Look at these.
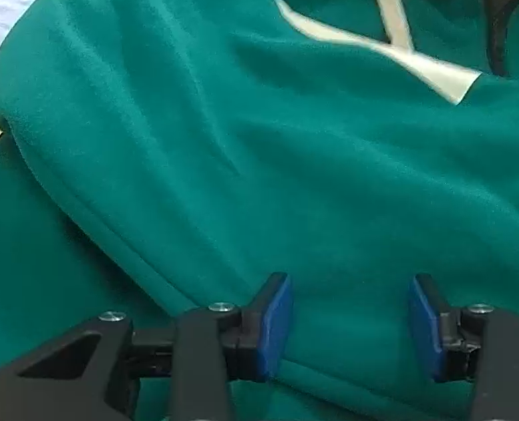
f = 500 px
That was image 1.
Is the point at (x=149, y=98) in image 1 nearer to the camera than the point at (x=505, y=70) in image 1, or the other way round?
The point at (x=149, y=98) in image 1
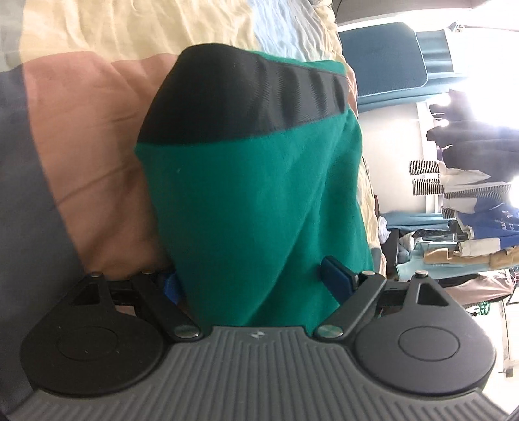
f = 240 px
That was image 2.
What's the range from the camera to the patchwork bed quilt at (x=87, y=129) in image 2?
9.5 centimeters
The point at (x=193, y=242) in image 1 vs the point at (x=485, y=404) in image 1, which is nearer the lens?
The point at (x=485, y=404) in image 1
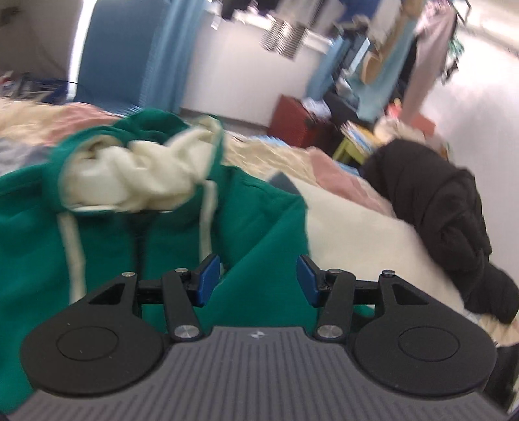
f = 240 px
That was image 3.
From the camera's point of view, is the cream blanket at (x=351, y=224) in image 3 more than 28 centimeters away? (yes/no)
Yes
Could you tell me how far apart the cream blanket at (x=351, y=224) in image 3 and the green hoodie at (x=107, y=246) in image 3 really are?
36.8 centimeters
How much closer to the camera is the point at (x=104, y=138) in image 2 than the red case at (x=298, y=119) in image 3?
164.2 centimeters
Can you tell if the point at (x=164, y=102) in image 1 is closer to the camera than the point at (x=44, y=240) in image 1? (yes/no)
No
